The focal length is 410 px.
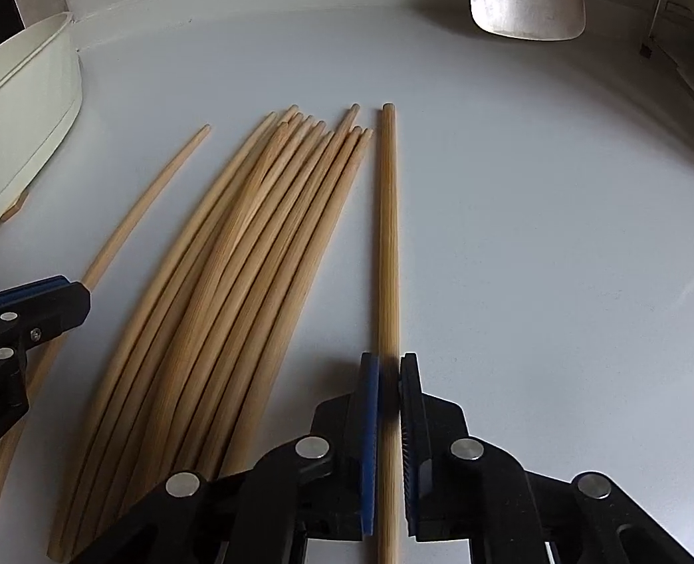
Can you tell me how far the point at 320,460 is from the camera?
7.2cm

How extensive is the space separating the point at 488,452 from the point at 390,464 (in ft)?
0.157

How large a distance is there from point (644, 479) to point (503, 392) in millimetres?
61

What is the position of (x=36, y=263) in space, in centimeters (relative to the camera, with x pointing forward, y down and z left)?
(17.4, -0.9, 16.9)

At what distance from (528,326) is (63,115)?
310mm

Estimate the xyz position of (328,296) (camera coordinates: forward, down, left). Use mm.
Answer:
(148, 5, 7)

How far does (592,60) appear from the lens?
9.94 inches

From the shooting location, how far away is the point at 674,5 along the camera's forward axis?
21.4 cm

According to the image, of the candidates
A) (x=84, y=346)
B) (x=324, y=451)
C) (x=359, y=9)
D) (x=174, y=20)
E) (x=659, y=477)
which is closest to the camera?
(x=324, y=451)

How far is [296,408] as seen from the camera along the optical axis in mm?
125

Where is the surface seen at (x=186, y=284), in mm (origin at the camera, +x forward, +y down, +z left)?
(150, 1, 62)

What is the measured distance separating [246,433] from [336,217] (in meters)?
0.092

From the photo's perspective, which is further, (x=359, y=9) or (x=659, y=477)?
(x=359, y=9)

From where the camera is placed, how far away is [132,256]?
0.551 feet

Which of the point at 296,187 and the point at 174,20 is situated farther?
the point at 174,20

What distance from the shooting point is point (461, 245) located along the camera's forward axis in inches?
6.15

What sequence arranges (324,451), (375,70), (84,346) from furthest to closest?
(375,70) > (84,346) > (324,451)

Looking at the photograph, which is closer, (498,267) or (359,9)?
(498,267)

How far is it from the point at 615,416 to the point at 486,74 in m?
0.221

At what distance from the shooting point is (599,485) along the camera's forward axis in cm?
5.8

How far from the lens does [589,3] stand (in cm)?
26.6

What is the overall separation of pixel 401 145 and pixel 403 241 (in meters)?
0.062

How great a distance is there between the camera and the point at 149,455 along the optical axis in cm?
10.9
